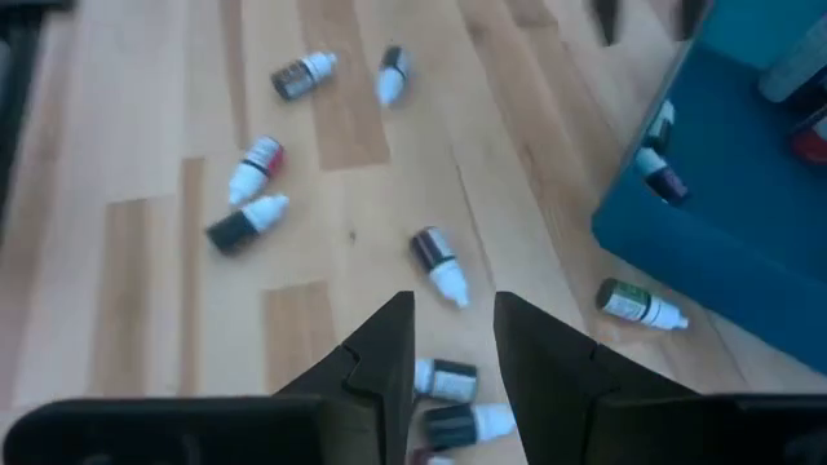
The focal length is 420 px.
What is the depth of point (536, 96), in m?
0.318
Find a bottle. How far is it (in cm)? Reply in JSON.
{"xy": [300, 76], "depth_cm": 29.0}
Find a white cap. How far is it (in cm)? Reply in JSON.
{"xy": [495, 420], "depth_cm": 20.0}
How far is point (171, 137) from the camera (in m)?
0.278
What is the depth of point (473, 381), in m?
0.204
